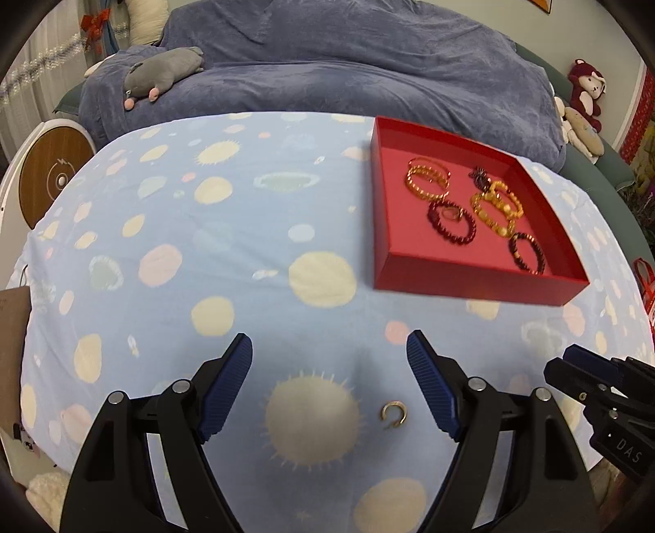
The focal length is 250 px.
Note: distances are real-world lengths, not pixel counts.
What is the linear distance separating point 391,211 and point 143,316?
25.6 cm

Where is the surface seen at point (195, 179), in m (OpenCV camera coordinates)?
(-0.165, -0.108, 0.269)

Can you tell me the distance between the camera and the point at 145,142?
0.341 meters

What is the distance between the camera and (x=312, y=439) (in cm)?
13.2

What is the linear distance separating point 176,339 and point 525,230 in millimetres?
409

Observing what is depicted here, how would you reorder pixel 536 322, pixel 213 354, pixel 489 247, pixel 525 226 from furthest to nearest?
1. pixel 525 226
2. pixel 489 247
3. pixel 536 322
4. pixel 213 354

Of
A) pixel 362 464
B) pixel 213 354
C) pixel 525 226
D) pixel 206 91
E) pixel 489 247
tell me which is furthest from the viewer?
pixel 206 91

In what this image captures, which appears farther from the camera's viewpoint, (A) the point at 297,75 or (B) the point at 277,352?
(A) the point at 297,75

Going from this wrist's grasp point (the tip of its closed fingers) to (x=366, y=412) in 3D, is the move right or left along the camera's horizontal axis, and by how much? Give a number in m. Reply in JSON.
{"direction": "right", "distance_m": 0.026}

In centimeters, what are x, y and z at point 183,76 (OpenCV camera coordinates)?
(-63.1, -83.0, 72.9)

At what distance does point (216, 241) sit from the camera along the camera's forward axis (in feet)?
0.707

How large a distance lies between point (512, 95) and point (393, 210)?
4.238ft

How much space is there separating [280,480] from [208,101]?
0.983m

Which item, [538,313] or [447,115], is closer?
[538,313]

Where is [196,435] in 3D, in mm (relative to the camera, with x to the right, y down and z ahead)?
(-39, 50, 55)

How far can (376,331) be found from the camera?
178 millimetres

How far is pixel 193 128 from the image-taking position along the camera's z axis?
362mm

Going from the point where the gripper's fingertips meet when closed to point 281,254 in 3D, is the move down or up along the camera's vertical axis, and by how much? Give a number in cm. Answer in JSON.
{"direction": "up", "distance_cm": 4.5}

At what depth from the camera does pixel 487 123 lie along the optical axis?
0.722m

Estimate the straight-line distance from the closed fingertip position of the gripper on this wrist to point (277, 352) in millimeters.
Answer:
54

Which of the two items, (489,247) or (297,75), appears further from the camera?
(297,75)

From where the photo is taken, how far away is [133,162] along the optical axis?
11.82 inches

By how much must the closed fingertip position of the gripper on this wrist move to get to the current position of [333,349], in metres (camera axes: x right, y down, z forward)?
(0.004, 0.023, 0.038)

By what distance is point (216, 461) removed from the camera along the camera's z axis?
115 mm

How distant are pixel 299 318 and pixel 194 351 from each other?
0.274 feet

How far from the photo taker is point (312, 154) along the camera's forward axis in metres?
0.308

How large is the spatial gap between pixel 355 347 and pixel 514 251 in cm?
21.6
